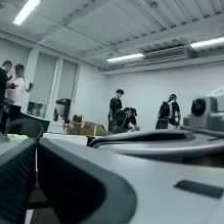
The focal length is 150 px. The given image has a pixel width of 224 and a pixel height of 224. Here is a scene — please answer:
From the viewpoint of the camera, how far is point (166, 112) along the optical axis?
3850 millimetres

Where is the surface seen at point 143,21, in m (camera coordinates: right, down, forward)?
(0.779, -1.755, 3.038)

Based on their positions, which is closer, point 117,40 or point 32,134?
point 32,134

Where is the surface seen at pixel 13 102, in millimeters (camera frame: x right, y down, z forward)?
(-1944, -99, 2769)

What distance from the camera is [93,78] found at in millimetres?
5133

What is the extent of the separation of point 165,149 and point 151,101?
4.870 meters

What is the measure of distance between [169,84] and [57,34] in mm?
3282

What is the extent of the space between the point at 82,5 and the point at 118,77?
10.049 ft

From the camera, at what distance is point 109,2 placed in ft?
7.227

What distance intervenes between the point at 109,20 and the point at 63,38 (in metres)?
1.428

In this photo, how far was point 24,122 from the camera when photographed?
85.41 inches

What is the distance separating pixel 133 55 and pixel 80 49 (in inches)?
61.86

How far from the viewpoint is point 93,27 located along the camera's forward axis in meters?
3.271

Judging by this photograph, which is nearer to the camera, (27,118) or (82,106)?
(27,118)

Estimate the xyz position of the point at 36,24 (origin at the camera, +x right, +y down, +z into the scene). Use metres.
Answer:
(-1.659, -2.090, 2.993)

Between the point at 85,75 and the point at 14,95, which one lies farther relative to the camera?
the point at 85,75

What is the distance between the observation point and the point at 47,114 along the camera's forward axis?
450.6cm

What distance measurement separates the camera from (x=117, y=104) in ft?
17.068

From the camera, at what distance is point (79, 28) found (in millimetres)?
3285

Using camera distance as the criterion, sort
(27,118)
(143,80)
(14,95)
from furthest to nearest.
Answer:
(143,80), (27,118), (14,95)

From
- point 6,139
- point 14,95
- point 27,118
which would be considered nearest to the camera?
point 6,139

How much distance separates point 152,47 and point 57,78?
2.867 m

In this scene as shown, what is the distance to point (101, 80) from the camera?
5.322 m
